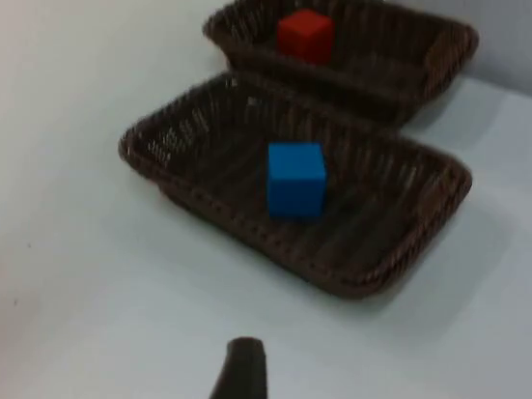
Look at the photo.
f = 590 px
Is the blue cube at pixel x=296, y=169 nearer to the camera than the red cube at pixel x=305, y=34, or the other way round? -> blue cube
